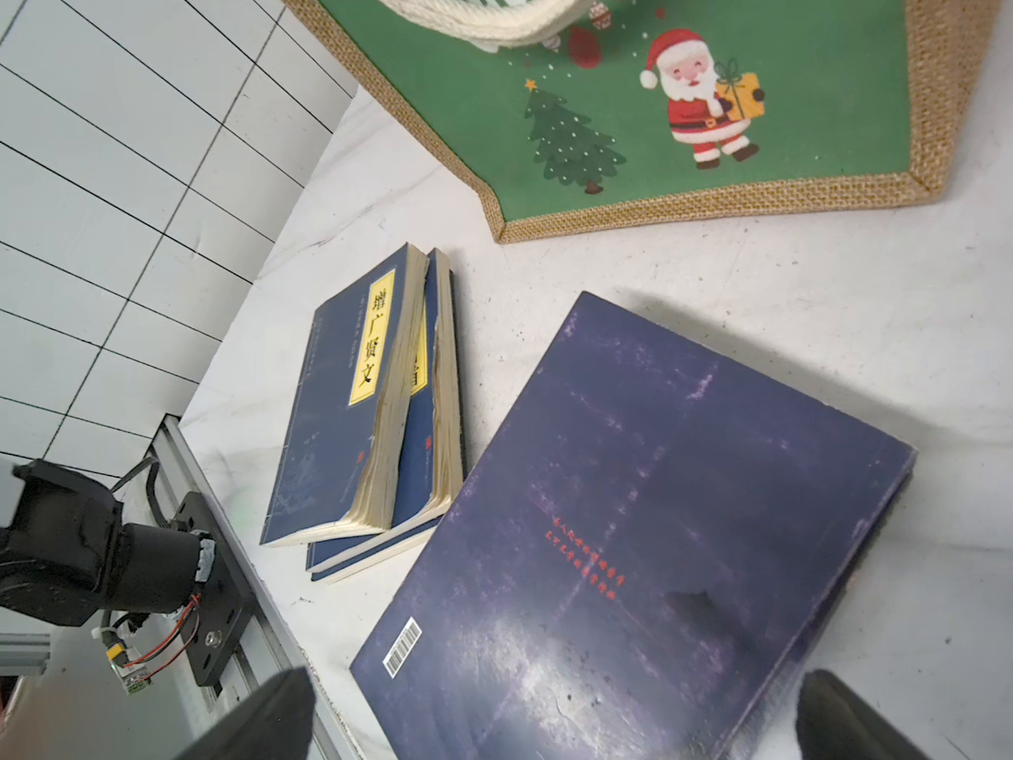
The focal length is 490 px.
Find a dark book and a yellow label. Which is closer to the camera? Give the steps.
Dark book: at (575, 667), depth: about 18.5 cm
Yellow label: at (378, 296), depth: about 35.0 cm
Compare the depths: 18.5 < 35.0
Closer to the camera: dark book
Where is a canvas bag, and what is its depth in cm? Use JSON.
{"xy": [845, 60], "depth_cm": 17.0}
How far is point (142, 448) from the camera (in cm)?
63.3
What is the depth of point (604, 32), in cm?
20.0
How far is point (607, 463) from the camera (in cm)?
20.4
